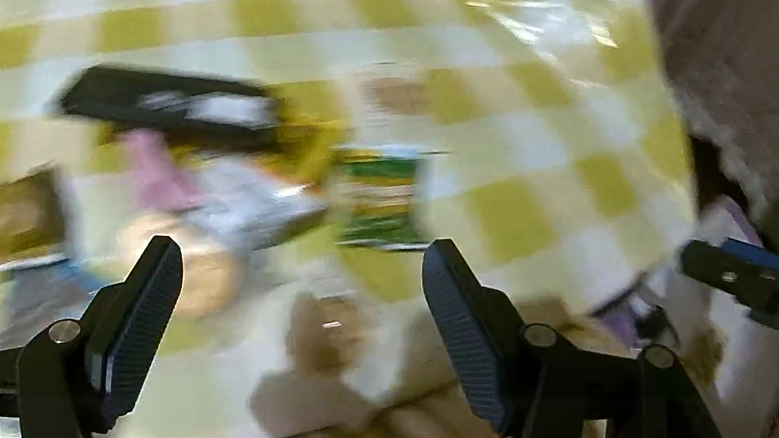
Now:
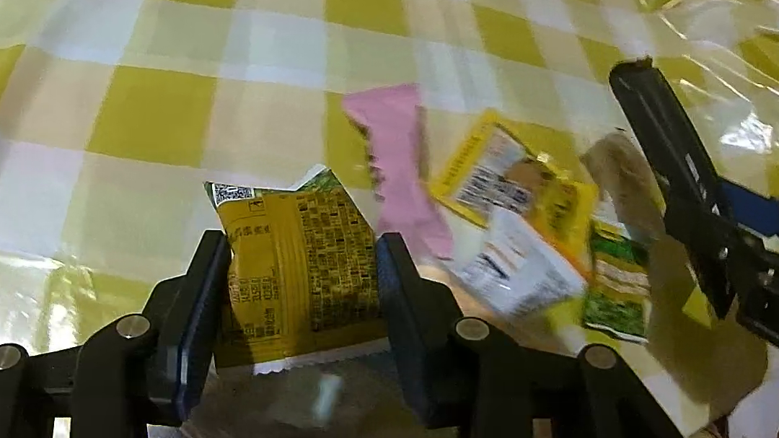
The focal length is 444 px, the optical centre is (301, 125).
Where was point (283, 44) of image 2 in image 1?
[63, 81]
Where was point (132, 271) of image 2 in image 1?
out of view
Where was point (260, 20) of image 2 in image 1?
[47, 68]
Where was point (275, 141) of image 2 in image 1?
[56, 154]
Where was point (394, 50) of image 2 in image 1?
[151, 59]
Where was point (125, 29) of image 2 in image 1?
out of view
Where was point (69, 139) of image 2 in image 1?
out of view
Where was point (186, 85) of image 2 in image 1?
out of view
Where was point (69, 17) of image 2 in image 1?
out of view
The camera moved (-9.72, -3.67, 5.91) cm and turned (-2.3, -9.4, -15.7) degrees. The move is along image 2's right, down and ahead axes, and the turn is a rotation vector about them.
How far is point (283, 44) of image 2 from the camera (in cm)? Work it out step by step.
Same point in image 1: (63, 81)
Lens distortion: too large to triangulate
Depth ≈ 25.1 cm
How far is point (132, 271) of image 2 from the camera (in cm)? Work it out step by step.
Same point in image 1: out of view, so can't triangulate
Depth ≈ 16.4 cm
